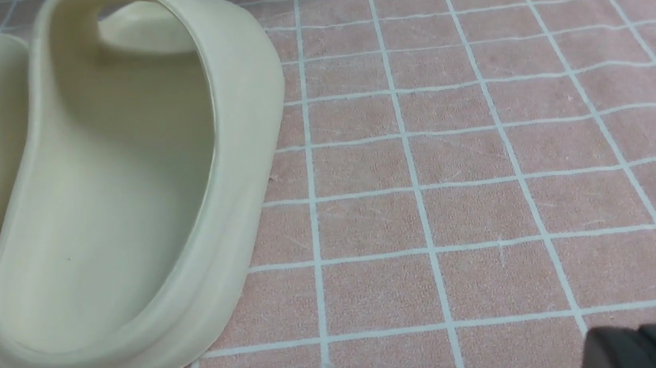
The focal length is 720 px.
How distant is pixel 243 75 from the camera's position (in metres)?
0.337

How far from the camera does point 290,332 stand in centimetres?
27.9

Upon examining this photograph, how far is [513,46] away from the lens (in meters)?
0.419

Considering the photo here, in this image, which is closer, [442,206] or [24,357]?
[24,357]

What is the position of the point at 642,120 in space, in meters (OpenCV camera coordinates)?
(0.156, -0.031, 0.354)

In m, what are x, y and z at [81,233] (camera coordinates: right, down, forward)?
(-0.103, 0.021, 0.302)

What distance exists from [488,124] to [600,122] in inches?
2.15

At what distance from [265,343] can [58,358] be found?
0.244ft

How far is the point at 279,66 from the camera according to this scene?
15.34 inches

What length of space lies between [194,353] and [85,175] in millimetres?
106

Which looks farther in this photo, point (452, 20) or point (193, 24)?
point (452, 20)

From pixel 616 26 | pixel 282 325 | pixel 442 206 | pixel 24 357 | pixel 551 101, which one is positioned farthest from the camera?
pixel 616 26

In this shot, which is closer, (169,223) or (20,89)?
(169,223)

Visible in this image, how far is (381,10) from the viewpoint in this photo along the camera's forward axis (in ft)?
1.528

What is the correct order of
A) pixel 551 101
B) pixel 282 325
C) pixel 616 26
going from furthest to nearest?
1. pixel 616 26
2. pixel 551 101
3. pixel 282 325

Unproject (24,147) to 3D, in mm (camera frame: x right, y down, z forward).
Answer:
(-129, -15, 310)

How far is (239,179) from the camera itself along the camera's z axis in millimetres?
304

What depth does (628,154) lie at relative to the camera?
337 millimetres

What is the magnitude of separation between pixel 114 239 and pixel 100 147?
6.1 cm

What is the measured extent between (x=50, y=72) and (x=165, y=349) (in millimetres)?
146

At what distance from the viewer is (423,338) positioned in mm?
271

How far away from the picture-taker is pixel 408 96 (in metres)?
0.389

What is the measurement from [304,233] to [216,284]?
5.9 cm
